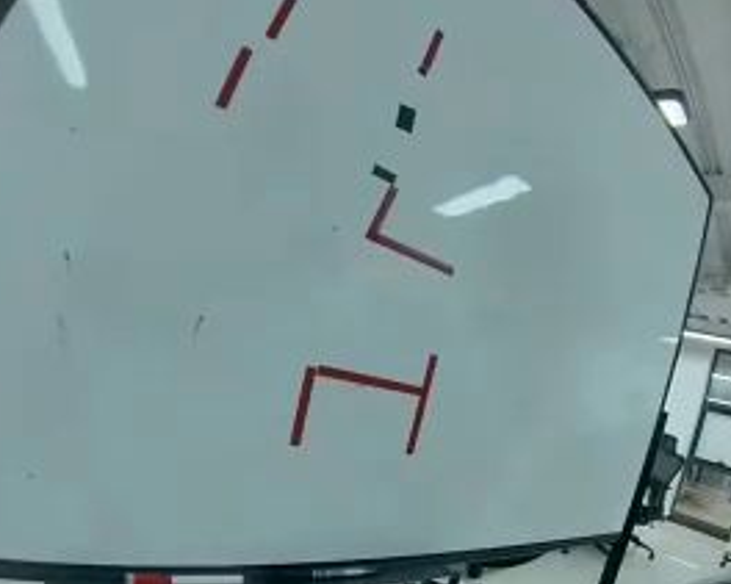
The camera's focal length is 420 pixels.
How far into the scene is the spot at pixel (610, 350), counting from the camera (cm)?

I'd estimate 65.5 centimetres.

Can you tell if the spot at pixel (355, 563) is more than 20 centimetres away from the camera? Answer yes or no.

Yes

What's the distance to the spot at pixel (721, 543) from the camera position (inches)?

That's 118.8 inches.

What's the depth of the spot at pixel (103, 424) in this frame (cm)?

The spot at pixel (103, 424) sits about 33.6 centimetres away.

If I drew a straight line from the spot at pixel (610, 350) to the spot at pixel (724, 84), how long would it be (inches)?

approx 80.2 inches

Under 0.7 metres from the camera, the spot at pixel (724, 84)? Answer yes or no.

No

